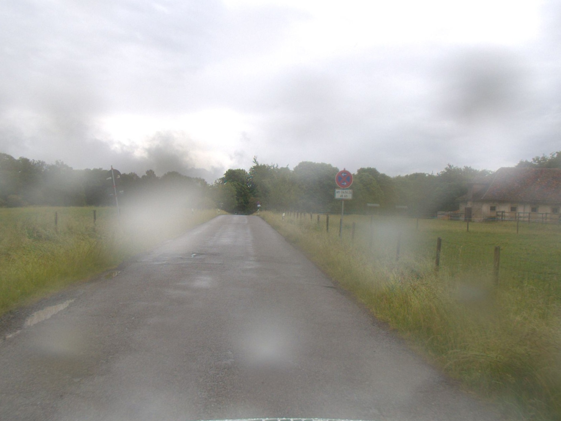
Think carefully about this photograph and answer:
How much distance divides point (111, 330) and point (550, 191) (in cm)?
8387

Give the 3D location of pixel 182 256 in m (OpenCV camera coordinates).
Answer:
(-2.80, 1.25, 16.17)

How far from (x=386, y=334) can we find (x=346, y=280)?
5.58 m

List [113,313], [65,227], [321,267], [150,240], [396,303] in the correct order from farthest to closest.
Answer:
1. [150,240]
2. [65,227]
3. [321,267]
4. [396,303]
5. [113,313]

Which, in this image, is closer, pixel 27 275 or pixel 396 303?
pixel 396 303

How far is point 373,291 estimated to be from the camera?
10818 millimetres

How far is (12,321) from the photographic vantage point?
730 centimetres

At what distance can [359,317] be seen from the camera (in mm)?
8522

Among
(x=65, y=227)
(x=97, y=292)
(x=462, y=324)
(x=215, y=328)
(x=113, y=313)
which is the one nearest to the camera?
(x=462, y=324)

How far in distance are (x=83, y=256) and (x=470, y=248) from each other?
67.8ft

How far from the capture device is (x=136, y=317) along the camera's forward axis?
25.7 feet

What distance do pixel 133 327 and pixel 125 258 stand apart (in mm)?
8850

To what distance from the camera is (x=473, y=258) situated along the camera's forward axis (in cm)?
2201

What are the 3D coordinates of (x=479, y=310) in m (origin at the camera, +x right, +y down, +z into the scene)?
(2.44, 1.17, 7.08)

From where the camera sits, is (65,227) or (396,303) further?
(65,227)

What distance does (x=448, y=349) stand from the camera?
656 centimetres

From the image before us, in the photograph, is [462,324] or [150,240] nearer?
[462,324]

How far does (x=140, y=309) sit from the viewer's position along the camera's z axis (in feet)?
27.2

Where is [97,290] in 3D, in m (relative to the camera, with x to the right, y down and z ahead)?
(-3.31, 1.38, 10.25)

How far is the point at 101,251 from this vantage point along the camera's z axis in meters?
13.7

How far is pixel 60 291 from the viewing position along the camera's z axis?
9737 millimetres

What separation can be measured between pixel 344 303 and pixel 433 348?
308cm

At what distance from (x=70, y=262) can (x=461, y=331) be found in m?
8.28
